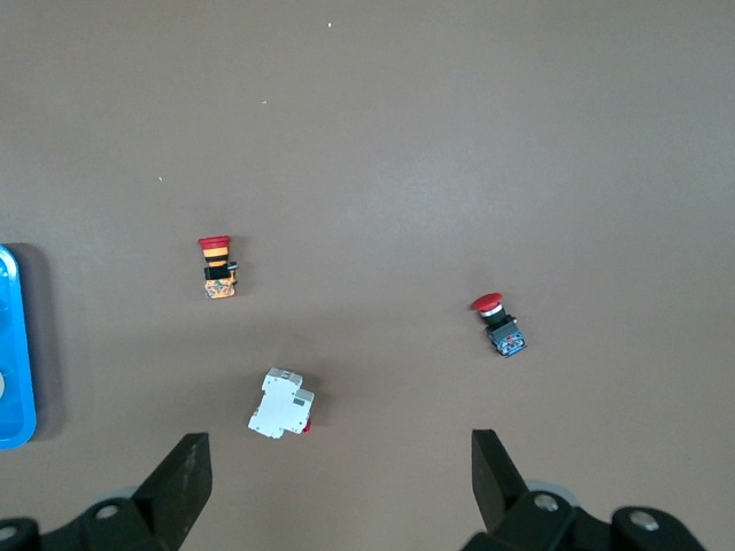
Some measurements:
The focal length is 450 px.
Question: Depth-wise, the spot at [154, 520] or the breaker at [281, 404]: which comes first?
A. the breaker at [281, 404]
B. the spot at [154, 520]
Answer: B

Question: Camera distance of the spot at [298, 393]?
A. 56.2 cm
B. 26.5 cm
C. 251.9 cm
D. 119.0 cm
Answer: A

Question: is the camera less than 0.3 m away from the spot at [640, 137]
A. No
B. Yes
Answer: A

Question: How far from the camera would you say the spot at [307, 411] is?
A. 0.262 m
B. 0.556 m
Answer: B

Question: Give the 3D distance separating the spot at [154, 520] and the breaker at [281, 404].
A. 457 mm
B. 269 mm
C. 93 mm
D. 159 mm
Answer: A

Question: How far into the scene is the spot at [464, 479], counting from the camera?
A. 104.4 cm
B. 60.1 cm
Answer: B

